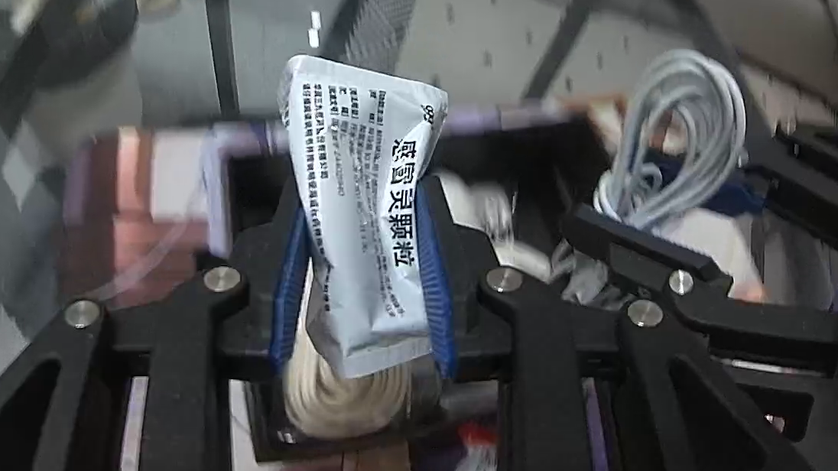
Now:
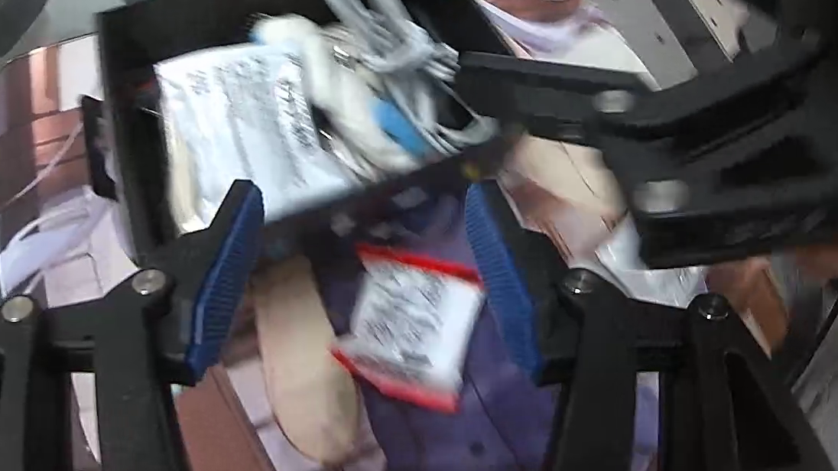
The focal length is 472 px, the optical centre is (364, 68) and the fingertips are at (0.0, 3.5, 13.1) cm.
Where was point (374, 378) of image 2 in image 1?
out of view
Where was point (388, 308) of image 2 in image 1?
out of view
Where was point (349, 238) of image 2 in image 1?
[455, 417]
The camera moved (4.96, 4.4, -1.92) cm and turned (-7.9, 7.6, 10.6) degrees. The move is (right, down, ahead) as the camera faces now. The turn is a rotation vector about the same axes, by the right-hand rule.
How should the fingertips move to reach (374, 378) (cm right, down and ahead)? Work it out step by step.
Same point in image 1: out of view, so can't triangulate
Depth by eye ≈ 16.8 cm
Right of the camera ≈ 0.4 cm
Down from the camera ≈ 13.1 cm
From the fingertips = (right, down, depth) - fingertips = (0.4, 13.1, 16.8) - (0.0, 3.5, 13.1) = (0.4, 9.6, 3.7) cm
Between the fingers? no
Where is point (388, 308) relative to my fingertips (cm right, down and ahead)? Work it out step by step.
Same point in image 1: out of view, so can't triangulate
Depth by eye ≈ 17.8 cm
Right of the camera ≈ 1.0 cm
Down from the camera ≈ 10.0 cm
From the fingertips = (right, down, depth) - fingertips = (1.0, 10.0, 17.8) - (0.0, 3.5, 13.1) = (1.0, 6.5, 4.7) cm
Between the fingers? no
